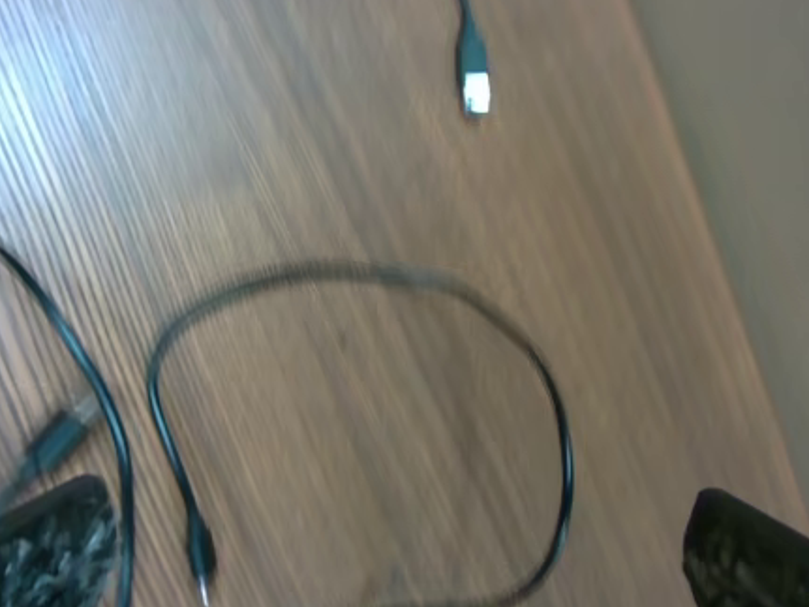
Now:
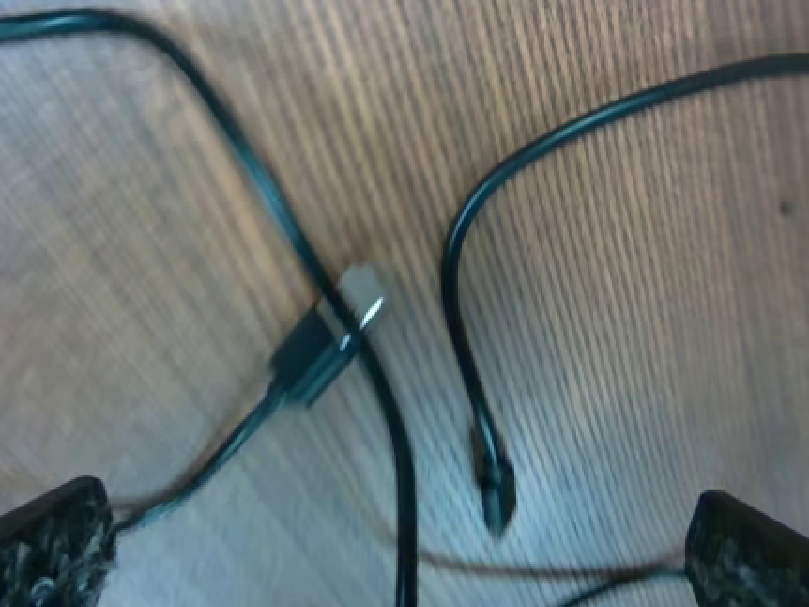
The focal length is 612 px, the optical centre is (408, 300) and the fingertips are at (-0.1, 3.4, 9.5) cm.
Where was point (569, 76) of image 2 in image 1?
[209, 267]
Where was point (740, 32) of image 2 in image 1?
[287, 248]
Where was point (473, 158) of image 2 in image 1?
[163, 316]
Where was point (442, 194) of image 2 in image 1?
[145, 337]
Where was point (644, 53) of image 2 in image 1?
[247, 260]
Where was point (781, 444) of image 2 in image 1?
[394, 503]
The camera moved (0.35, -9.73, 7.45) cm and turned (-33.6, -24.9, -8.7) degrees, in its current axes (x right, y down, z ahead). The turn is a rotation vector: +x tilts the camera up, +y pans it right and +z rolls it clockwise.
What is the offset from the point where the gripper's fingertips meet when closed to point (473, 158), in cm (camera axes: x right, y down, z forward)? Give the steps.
Match in image 1: (163, 316)
Lens distortion: small
With the camera's turn undone = (163, 316) rotated by (33.6, 24.9, 8.7) degrees = (461, -97)
Parallax in y = -97 − 158 = -255 px
Pixels from centre = -97 − 300 = -397 px
Depth = (focal length × move down − pixels from centre × move ahead) ÷ parallax = (612 × (-9.73) − (-397) × 7.45) ÷ (-255) = (-5954.76 − (-2957.65)) ÷ (-255) = -2997.11 ÷ (-255) = 11.8 cm
Right of the camera = (x − centre x) × depth ÷ focal length = (473 − 408) × 11.8 ÷ 612 = 1.3 cm
Down from the camera = (y − centre y) × depth ÷ focal length = (158 − 300) × 11.8 ÷ 612 = -2.7 cm
Offset = (right, down, depth) − fingertips = (1.3, -2.7, 11.8) − (-0.1, 3.4, 9.5) = (1.4, -6.1, 2.3) cm
Is that point where the fingertips would close? no
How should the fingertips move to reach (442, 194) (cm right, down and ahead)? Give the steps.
Match in image 1: (145, 337)
Lens distortion: small
With the camera's turn undone = (145, 337) rotated by (33.6, 24.9, 8.7) degrees = (441, -70)
Parallax in y = -70 − 194 = -264 px
Pixels from centre = -70 − 300 = -370 px
Depth = (focal length × move down − pixels from centre × move ahead) ÷ parallax = (612 × (-9.73) − (-370) × 7.45) ÷ (-264) = (-5954.76 − (-2756.5)) ÷ (-264) = -3198.26 ÷ (-264) = 12.1 cm
Right of the camera = (x − centre x) × depth ÷ focal length = (442 − 408) × 12.1 ÷ 612 = 0.7 cm
Down from the camera = (y − centre y) × depth ÷ focal length = (194 − 300) × 12.1 ÷ 612 = -2.1 cm
Offset = (right, down, depth) − fingertips = (0.7, -2.1, 12.1) − (-0.1, 3.4, 9.5) = (0.8, -5.5, 2.6) cm
Is that point where the fingertips would close? no
